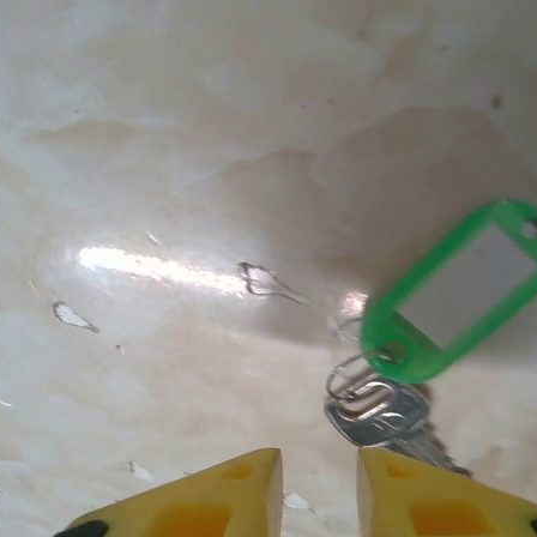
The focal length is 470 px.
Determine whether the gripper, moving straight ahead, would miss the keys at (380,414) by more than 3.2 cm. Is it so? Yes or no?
No
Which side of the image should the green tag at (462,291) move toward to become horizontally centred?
left
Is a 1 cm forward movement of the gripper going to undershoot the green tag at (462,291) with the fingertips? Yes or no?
Yes
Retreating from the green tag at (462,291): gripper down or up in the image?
down
